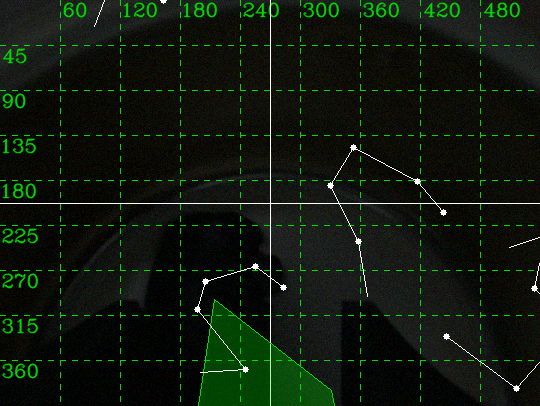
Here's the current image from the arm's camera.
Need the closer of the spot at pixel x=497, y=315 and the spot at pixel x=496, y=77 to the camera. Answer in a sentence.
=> Of the two, the spot at pixel x=497, y=315 and the spot at pixel x=496, y=77, the one nearest the camera is the spot at pixel x=496, y=77.
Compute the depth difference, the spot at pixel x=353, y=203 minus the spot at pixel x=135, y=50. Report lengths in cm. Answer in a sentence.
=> The difference in camera distance, the spot at pixel x=353, y=203 minus the spot at pixel x=135, y=50, is 5.5 cm.
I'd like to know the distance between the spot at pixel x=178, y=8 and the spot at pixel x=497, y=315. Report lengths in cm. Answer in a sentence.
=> The straight-line distance between the spot at pixel x=178, y=8 and the spot at pixel x=497, y=315 is 10.8 cm.
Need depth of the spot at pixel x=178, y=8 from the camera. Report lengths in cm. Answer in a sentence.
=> The picture puts the spot at pixel x=178, y=8 at a depth of 11.5 cm.
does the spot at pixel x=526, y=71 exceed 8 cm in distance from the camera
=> Yep.
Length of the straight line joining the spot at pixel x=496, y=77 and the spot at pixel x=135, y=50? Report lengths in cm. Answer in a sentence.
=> The vector from the spot at pixel x=496, y=77 to the spot at pixel x=135, y=50 has a length of 6.9 cm.
